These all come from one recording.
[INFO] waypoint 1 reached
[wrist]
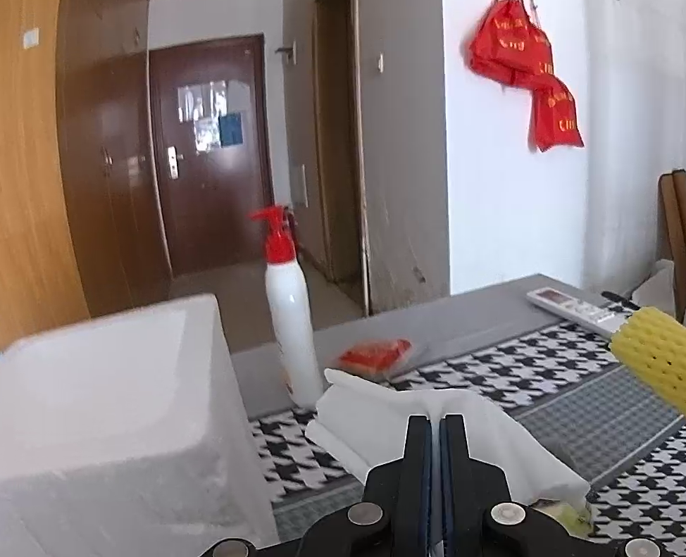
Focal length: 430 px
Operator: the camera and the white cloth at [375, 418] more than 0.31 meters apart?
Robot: nope
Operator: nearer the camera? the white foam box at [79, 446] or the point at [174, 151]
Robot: the white foam box at [79, 446]
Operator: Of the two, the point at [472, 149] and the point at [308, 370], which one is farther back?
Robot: the point at [472, 149]
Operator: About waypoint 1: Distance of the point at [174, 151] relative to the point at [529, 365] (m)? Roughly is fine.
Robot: 3.7 meters
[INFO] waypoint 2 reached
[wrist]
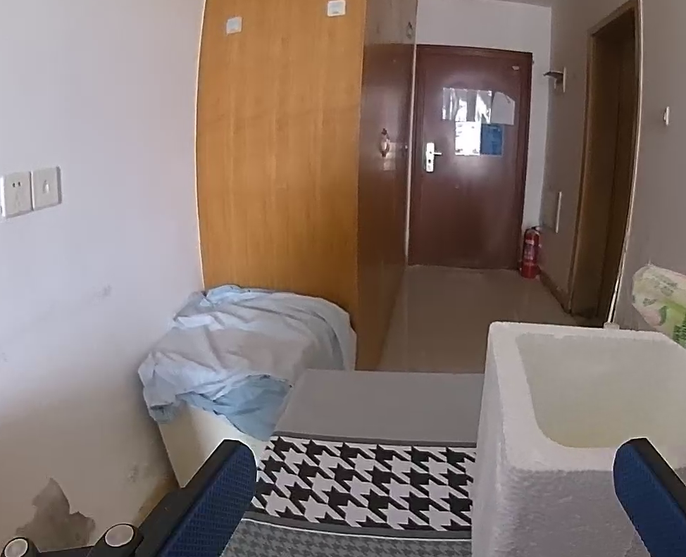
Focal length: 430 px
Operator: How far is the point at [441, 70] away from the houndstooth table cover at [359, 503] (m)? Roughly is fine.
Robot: 3.9 meters
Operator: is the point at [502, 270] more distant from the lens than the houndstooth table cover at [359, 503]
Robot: yep
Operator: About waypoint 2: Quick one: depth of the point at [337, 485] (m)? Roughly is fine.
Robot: 0.4 meters
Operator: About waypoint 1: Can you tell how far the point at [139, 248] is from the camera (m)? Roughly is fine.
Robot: 2.4 meters
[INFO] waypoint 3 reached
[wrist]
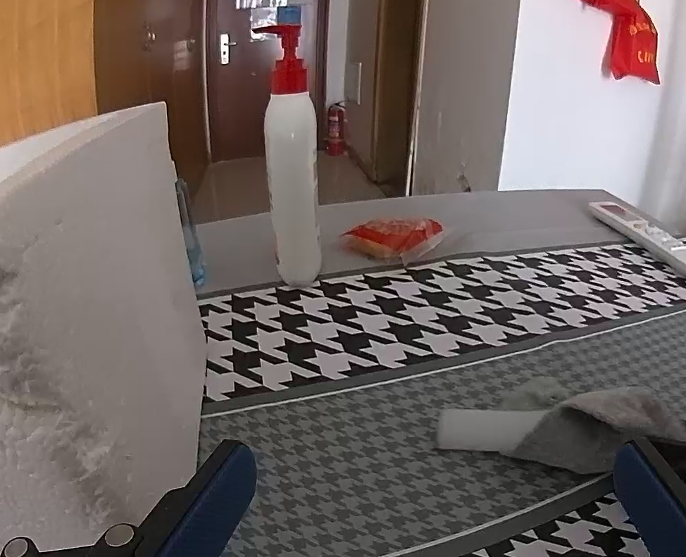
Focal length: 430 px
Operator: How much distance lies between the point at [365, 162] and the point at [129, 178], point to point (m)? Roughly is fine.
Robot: 3.1 meters
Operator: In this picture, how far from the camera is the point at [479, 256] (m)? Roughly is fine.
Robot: 0.4 meters
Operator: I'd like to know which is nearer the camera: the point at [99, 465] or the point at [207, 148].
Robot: the point at [99, 465]
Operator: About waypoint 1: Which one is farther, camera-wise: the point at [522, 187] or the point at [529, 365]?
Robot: the point at [522, 187]
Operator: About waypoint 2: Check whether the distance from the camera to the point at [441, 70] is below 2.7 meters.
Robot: nope
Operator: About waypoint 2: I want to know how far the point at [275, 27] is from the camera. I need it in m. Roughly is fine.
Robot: 1.3 meters
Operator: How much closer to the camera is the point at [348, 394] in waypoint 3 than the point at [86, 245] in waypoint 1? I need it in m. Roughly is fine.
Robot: 1.1 meters
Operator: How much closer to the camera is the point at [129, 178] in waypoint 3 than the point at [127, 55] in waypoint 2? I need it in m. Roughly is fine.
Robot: 0.8 meters
